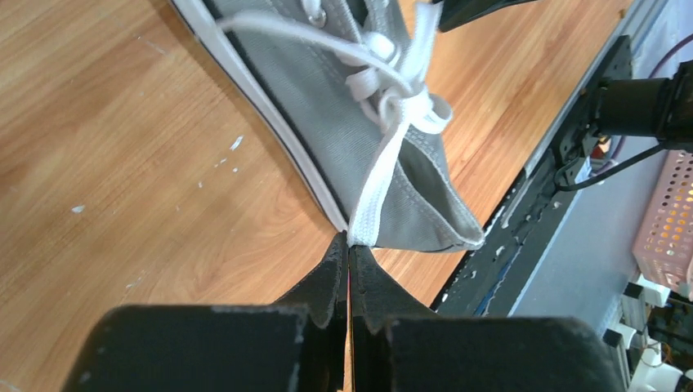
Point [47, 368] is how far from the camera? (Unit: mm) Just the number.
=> 145
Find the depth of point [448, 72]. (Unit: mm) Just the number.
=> 258
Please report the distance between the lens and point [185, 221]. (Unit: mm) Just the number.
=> 167
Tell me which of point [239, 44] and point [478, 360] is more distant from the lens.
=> point [239, 44]
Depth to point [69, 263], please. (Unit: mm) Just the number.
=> 143
